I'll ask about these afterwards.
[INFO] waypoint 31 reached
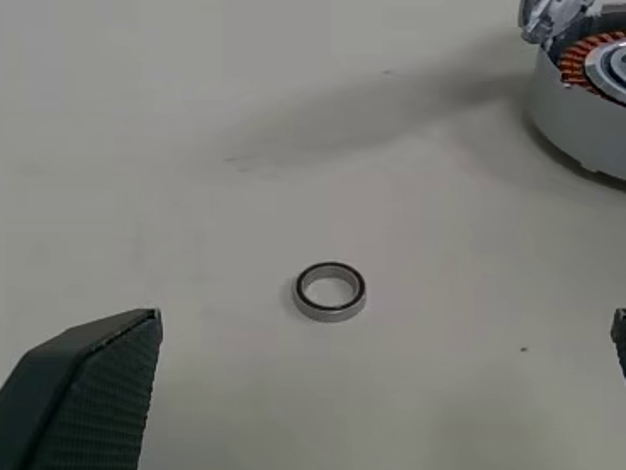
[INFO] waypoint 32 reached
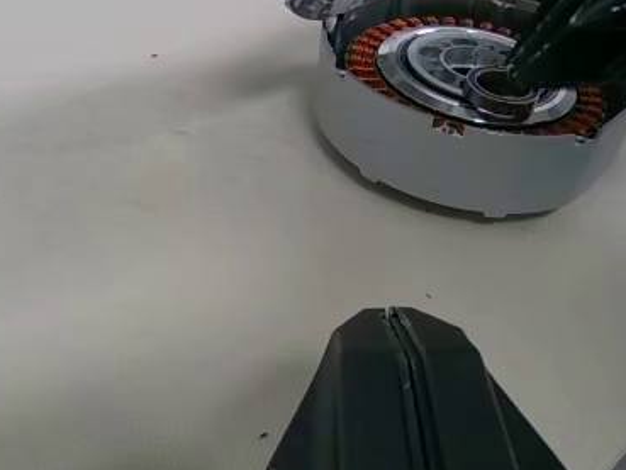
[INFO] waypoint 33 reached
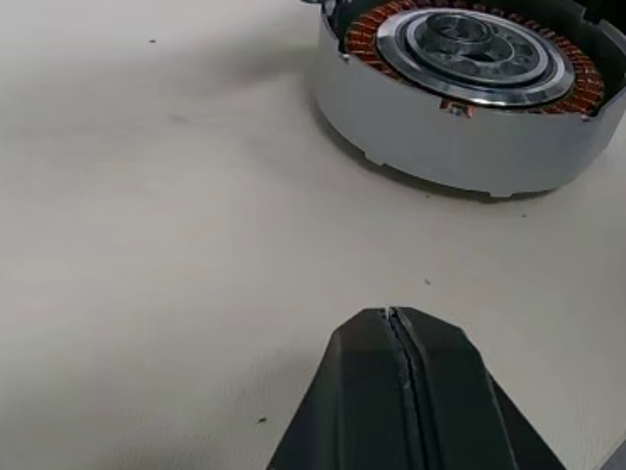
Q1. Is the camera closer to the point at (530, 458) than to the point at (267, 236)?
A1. Yes.

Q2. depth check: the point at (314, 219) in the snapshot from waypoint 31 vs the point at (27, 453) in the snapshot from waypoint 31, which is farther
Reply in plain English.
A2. The farther one is the point at (314, 219) in the snapshot from waypoint 31.

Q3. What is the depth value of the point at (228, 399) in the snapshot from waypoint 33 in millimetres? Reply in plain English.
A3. 127 mm from the camera.

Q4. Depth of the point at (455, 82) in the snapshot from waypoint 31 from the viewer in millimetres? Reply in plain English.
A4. It's 271 mm away.

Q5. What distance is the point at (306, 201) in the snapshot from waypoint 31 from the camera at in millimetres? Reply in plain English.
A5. The camera is 215 mm from the point at (306, 201) in the snapshot from waypoint 31.

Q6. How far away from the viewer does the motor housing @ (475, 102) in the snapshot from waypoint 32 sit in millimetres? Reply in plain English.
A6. The depth is 183 mm.

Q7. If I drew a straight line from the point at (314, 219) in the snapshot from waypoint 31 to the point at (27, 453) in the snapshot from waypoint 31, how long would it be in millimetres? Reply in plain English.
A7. Around 151 mm, point to point.

